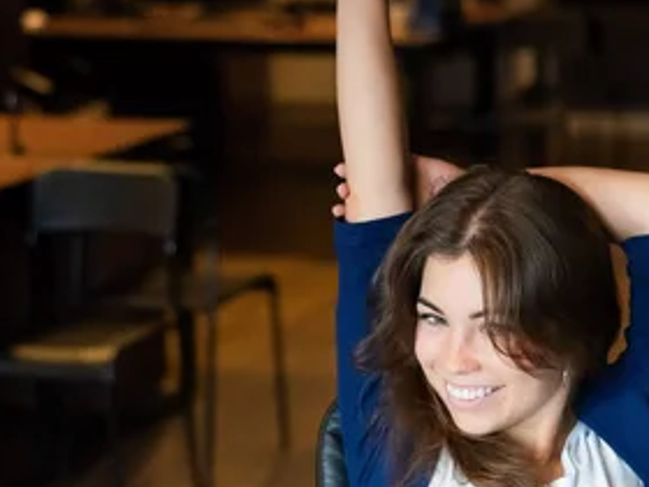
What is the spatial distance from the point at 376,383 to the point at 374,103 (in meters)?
0.27

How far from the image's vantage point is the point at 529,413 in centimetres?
173

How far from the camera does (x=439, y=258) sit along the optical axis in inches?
65.5

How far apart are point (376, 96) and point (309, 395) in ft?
12.5

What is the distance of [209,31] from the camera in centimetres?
792

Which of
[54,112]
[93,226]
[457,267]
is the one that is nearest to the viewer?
[457,267]

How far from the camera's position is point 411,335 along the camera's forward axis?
5.67 feet

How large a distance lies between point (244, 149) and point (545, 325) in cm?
839

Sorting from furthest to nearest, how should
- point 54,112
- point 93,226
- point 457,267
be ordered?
point 54,112 > point 93,226 > point 457,267

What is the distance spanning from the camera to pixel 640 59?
8935 mm

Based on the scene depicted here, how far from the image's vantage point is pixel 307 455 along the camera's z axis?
16.7ft

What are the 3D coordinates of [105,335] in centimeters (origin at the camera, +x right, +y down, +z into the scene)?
(-51, 21, 458)

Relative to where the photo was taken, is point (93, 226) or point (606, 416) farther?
point (93, 226)

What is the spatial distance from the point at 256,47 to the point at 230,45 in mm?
114

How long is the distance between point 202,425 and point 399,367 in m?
3.61

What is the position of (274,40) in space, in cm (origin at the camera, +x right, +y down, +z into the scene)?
(-20, -80, 775)

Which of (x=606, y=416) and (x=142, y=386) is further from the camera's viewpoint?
(x=142, y=386)

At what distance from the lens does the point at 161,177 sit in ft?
14.9

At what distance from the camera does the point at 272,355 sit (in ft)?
19.7

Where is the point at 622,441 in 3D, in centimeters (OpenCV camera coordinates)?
(27, 18, 181)

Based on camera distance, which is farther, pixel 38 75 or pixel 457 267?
pixel 38 75

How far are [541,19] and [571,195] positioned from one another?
686cm

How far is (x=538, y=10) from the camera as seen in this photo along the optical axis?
9208 mm
